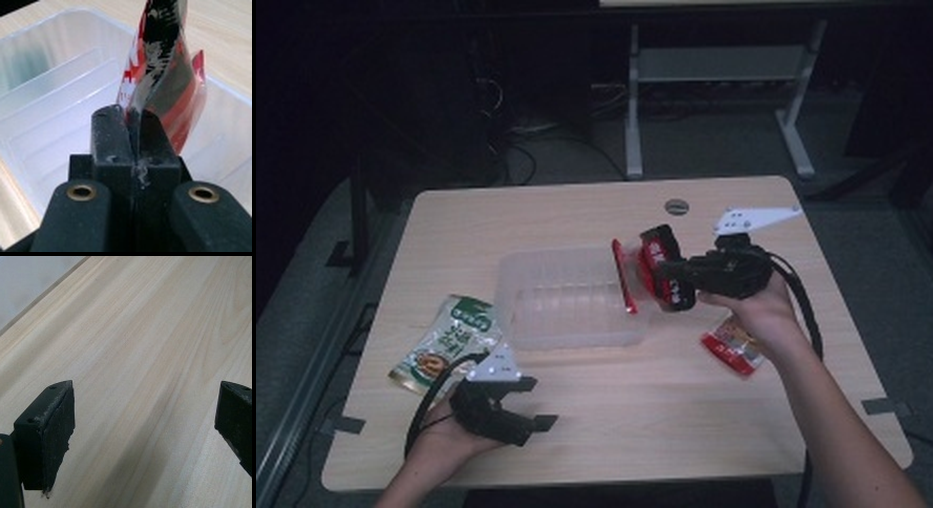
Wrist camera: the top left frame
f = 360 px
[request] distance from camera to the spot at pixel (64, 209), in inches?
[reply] 2.5 inches
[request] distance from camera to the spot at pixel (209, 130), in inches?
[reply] 11.4 inches
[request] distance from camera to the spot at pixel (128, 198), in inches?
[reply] 3.1 inches
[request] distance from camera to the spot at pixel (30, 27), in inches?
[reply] 13.3 inches
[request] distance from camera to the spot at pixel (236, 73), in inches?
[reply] 15.8 inches
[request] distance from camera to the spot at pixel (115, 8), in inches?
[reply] 20.8 inches
